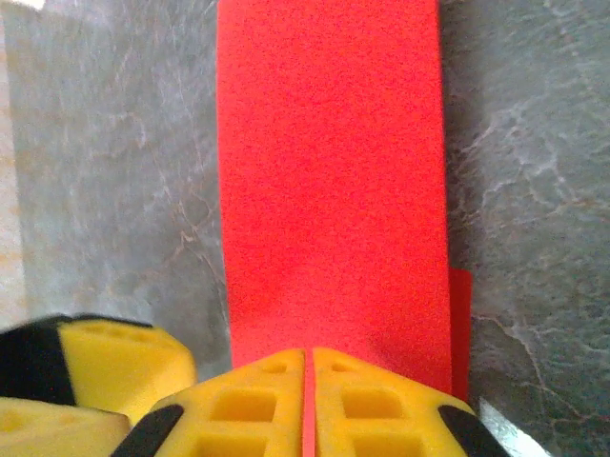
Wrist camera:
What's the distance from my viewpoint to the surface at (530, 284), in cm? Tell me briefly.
The surface at (530, 284) lies at roughly 8.1 centimetres from the camera.
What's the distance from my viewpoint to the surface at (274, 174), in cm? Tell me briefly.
The surface at (274, 174) lies at roughly 12.9 centimetres from the camera.
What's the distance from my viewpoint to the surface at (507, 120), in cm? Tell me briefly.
The surface at (507, 120) lies at roughly 8.2 centimetres from the camera.
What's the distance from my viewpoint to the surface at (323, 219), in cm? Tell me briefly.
The surface at (323, 219) lies at roughly 11.5 centimetres from the camera.
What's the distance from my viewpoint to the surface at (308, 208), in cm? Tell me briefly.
The surface at (308, 208) lies at roughly 11.9 centimetres from the camera.
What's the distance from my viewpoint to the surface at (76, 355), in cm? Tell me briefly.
The surface at (76, 355) lies at roughly 15.9 centimetres from the camera.
